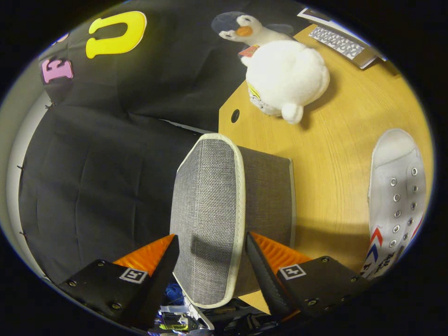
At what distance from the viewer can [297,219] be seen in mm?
234

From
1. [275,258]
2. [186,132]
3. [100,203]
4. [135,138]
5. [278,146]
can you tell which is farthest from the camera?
[186,132]

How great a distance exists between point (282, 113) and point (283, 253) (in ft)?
0.807

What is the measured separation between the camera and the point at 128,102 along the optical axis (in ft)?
2.390

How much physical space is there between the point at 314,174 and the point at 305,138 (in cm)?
7.9

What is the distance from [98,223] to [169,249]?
90.6 cm

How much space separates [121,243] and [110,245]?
0.078 m

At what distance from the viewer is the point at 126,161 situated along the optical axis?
80.9 centimetres

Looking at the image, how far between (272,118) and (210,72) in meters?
0.396

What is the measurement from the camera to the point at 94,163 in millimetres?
712

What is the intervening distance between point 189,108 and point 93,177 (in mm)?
765

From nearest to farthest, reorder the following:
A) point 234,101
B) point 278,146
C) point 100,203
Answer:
point 278,146, point 234,101, point 100,203

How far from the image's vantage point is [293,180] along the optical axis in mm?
263

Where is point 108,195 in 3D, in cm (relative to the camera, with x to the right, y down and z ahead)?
(-68.2, 18.4, 70.8)

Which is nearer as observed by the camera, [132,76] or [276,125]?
[276,125]

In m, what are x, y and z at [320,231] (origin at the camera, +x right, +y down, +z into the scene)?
(0.153, 0.109, 0.185)

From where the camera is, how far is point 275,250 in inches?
3.90

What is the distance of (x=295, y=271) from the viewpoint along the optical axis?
6.1 cm

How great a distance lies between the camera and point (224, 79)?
0.556m

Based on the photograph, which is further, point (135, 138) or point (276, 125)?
point (135, 138)

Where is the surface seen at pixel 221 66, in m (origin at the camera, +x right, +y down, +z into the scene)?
(-0.001, -0.464, 0.485)

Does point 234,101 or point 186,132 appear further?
point 186,132

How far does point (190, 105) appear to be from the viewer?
0.779 meters
